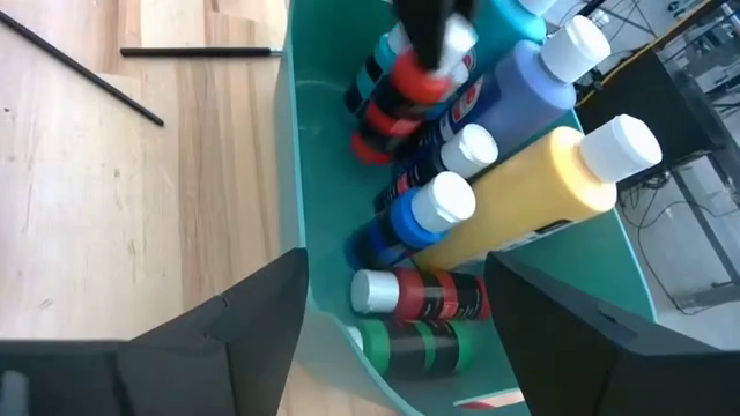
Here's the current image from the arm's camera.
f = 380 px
In a top-to-bottom list of what's in the photo, would the red bottle seen at 421,297 be placed ahead of the tall yellow bottle seen at 525,202?
A: no
B: yes
Answer:
A
If a level laser beam moves downward across the image from its top, which of the red bottle seen at 421,297 or the tall yellow bottle seen at 525,202 does it cross first?
A: the tall yellow bottle
B: the red bottle
Answer:
A
